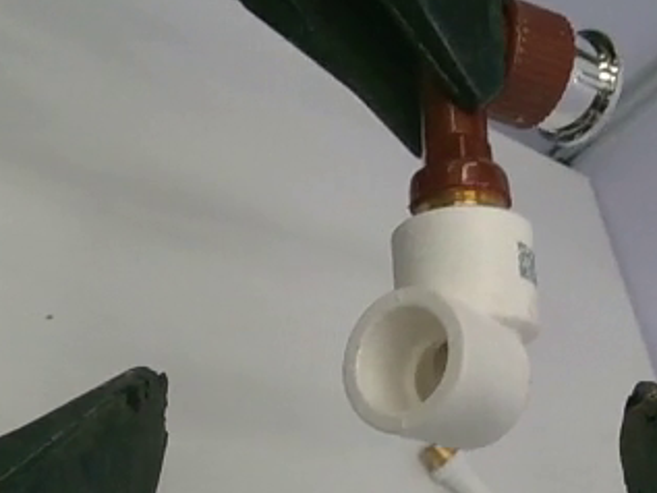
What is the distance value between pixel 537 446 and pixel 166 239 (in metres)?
0.327

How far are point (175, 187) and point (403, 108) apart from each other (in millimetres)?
337

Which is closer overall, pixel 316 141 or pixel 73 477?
pixel 73 477

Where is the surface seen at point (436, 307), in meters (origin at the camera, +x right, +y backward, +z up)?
(0.024, -0.179, -0.014)

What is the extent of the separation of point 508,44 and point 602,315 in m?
0.611

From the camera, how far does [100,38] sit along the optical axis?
591 millimetres

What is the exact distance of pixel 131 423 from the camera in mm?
134

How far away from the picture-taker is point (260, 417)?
1.601ft

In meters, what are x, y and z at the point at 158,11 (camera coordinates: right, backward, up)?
(-0.128, -0.644, 0.179)

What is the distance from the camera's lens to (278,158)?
2.070ft

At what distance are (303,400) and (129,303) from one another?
0.123 metres

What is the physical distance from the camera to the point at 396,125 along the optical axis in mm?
240

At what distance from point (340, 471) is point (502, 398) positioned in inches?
13.38

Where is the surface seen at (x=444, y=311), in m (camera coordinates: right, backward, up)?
(0.026, -0.177, -0.014)

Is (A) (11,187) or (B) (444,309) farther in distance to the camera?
(A) (11,187)

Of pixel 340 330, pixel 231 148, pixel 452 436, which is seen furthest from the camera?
pixel 231 148

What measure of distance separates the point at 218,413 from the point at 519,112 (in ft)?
0.968

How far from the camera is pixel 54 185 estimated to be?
0.499 meters

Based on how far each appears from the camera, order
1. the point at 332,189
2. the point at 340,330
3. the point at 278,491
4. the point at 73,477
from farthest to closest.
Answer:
the point at 332,189, the point at 340,330, the point at 278,491, the point at 73,477

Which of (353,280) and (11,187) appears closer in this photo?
(11,187)

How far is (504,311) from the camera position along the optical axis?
0.188m

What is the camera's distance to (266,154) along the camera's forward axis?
2.053ft

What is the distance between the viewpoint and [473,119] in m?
0.219
